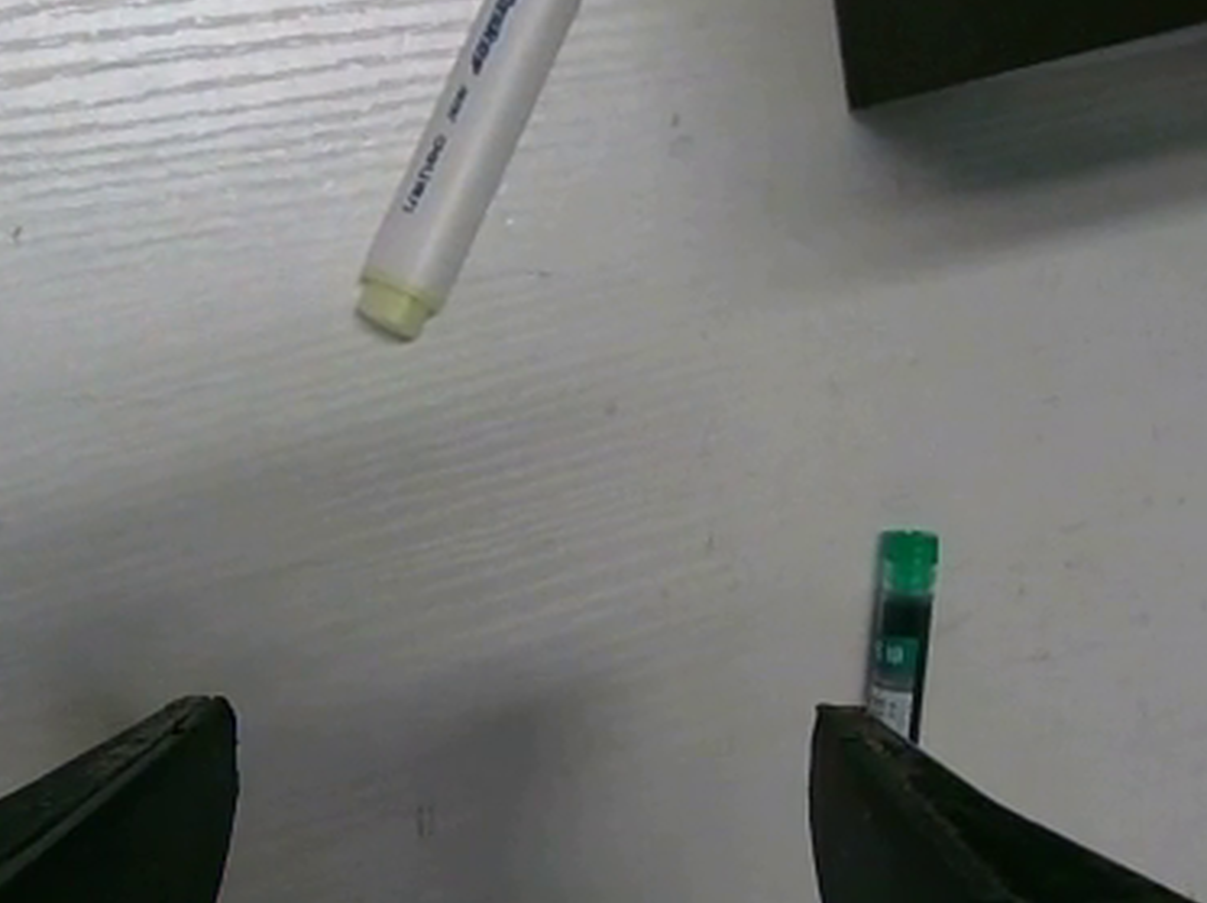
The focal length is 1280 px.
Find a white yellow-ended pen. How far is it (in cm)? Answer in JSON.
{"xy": [503, 40], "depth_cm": 19.6}
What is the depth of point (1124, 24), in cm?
14.9
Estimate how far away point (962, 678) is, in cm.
24.6
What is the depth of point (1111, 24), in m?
0.151
